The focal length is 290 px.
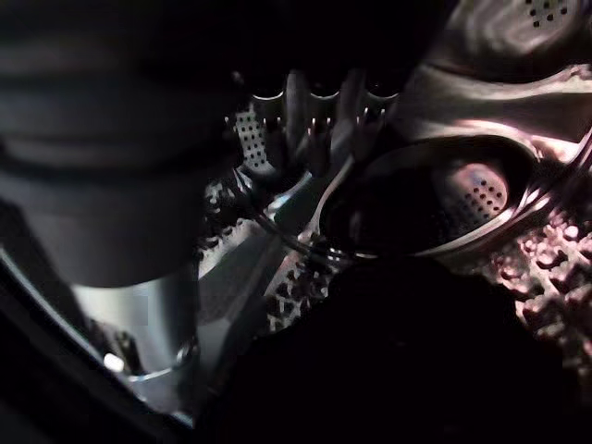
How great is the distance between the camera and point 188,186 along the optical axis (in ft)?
0.20

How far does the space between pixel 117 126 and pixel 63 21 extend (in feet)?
0.05

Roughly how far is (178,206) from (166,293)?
2.3 centimetres

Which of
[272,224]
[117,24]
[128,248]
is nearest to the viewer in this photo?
[117,24]

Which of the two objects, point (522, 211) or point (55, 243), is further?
point (522, 211)

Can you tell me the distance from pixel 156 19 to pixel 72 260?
1.89 inches

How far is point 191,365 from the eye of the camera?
0.294 feet

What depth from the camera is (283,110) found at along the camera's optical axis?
12.2 centimetres

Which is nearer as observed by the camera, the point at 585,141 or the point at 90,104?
the point at 90,104

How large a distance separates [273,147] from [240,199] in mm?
372

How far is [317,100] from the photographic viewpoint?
0.11 m

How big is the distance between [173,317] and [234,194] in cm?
44.3

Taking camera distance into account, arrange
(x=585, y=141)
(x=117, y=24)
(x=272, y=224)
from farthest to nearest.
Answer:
(x=272, y=224)
(x=585, y=141)
(x=117, y=24)

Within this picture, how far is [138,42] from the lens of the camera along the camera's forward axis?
43 millimetres

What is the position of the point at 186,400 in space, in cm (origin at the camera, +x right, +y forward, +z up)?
(-3.0, 9.4, -5.2)

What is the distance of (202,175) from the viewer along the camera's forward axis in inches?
2.40

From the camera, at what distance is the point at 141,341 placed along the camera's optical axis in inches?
2.98

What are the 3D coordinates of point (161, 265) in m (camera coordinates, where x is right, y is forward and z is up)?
(-0.027, 0.067, -0.007)

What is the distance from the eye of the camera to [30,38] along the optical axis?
3.9cm

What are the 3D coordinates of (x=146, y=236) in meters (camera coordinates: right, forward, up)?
(-0.028, 0.061, 0.000)

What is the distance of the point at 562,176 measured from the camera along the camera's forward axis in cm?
36.2

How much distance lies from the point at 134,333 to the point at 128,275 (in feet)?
0.06

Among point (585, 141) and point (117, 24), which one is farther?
point (585, 141)
